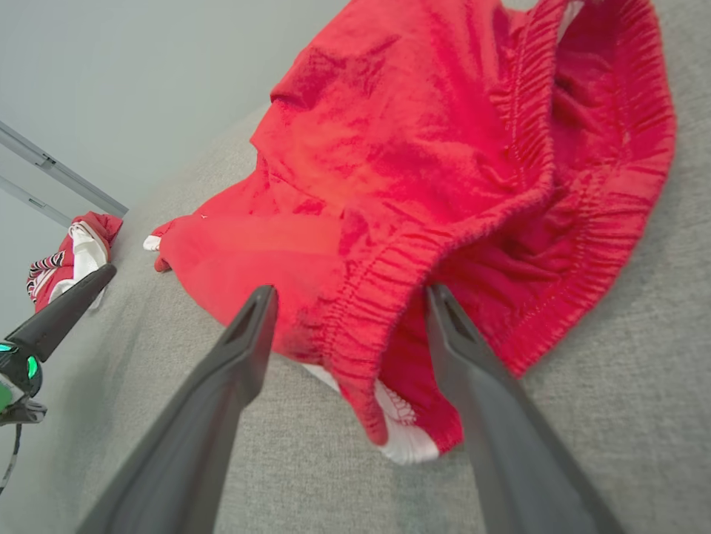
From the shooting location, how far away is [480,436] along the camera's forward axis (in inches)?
2.79

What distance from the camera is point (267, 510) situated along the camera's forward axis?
0.491 ft

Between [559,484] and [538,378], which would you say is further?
[538,378]

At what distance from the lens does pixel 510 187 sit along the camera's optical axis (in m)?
0.137

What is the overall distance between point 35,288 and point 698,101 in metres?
0.640

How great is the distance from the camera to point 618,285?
115 millimetres

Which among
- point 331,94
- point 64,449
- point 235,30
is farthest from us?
point 235,30

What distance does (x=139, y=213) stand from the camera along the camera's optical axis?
483 millimetres

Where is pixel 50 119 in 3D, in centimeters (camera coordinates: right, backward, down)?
(-72.6, -81.4, -35.3)

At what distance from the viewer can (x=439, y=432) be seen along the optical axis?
12.1cm

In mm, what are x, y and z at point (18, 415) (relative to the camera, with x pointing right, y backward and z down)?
(-216, -216, 95)

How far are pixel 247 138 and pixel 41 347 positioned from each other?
10.00 inches

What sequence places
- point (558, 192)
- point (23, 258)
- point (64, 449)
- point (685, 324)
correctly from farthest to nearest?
point (23, 258)
point (64, 449)
point (558, 192)
point (685, 324)

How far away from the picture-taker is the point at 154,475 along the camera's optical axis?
57 millimetres

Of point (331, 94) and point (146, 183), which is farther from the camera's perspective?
point (146, 183)

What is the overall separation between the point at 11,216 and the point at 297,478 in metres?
1.101

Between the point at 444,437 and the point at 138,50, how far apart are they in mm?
864

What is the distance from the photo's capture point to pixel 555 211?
126mm

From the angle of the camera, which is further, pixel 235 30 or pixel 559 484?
pixel 235 30

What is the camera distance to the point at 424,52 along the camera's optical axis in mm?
168

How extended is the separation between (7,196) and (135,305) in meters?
0.876

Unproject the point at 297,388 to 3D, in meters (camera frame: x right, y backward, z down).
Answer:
(-0.026, -0.166, 0.055)

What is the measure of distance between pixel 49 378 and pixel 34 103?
0.769 meters
